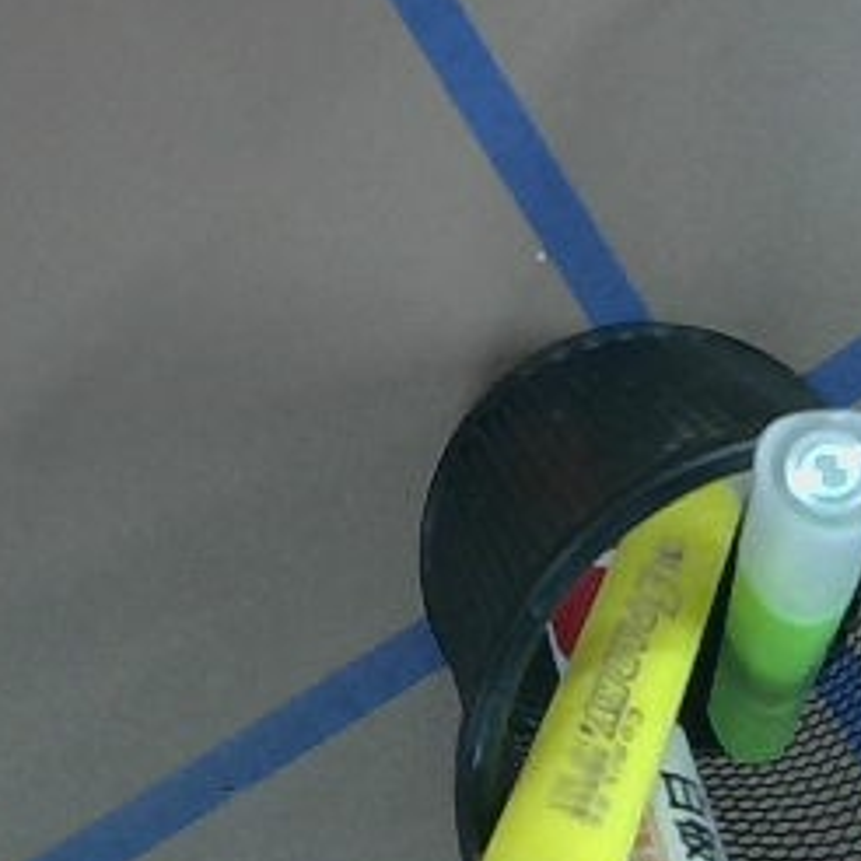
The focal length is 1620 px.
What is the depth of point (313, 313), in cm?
28.0
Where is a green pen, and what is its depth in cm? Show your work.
Location: (827, 467)
Opposite edges: (735, 573), (851, 597)
Size in the image = sqrt((851 - 735)**2 + (597 - 573)**2) = 118 px
Physical size ~ 1.4 cm
Distance = focal length * physical size / size in the image = 1620 * 1.4 / 118 = 19.2 cm
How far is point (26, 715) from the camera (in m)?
0.282
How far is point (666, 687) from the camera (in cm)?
20.6
